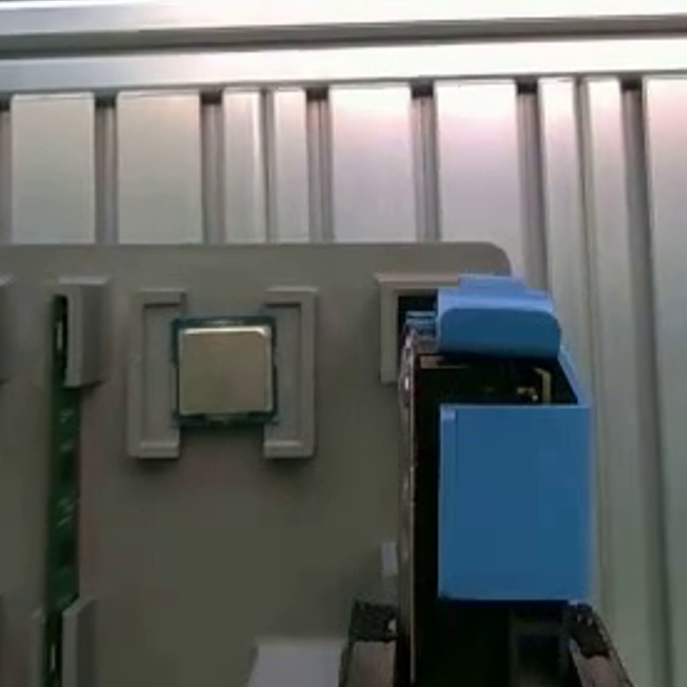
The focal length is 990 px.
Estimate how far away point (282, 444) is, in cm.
34.2
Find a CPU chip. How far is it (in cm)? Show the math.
Pixel: (222, 369)
Endpoints: (226, 322), (226, 421)
Apparent size = 421 - 322 = 99 px
Real size ≈ 3.4 cm
Depth = focal length * real size / apparent size = 990 * 3.4 / 99 = 34.0 cm
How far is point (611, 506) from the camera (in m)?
0.360
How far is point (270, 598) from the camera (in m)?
0.346
